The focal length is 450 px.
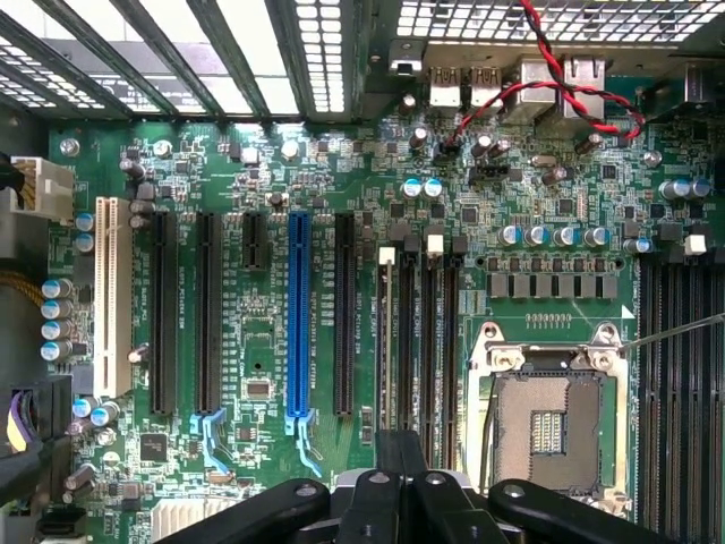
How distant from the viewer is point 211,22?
0.414ft

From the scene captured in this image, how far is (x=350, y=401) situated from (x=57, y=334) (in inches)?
5.20

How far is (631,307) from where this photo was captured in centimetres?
20.9

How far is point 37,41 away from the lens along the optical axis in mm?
138

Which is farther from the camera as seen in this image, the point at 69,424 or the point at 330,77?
the point at 69,424

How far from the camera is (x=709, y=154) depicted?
211 millimetres

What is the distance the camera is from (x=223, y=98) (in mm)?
183

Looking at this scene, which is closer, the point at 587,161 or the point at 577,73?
the point at 577,73

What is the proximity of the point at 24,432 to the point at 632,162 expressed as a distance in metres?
0.282

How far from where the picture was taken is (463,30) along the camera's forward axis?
16.3 cm

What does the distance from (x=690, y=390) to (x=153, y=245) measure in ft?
0.829

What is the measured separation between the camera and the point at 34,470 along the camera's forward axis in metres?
0.148

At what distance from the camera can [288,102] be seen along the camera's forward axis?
0.614 ft

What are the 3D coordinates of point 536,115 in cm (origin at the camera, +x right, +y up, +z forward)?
(7.7, 7.1, 19.5)

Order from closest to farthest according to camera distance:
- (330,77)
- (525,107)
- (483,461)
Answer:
1. (330,77)
2. (525,107)
3. (483,461)

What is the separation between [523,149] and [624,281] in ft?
0.259

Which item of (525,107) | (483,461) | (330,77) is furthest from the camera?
(483,461)

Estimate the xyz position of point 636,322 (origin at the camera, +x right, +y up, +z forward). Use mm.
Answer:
(130, -21, 210)

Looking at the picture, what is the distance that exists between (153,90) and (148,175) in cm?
4.2

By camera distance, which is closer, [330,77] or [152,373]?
[330,77]

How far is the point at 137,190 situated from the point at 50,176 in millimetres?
33

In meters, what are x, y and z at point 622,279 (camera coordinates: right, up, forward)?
(0.123, -0.001, 0.209)

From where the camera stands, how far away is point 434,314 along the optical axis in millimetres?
206
